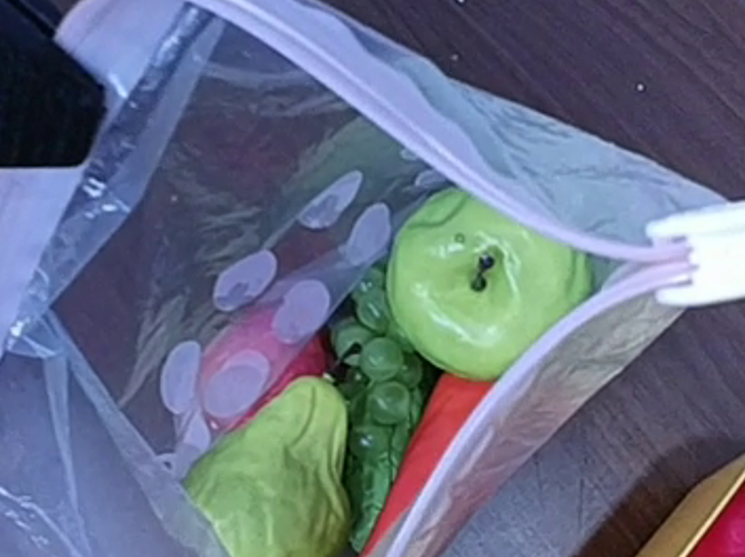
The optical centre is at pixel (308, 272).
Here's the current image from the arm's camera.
Query: in camera coordinates (x right, y up, z forward), what is the position of the green apple? use metres.
Result: (0.061, -0.002, 0.244)
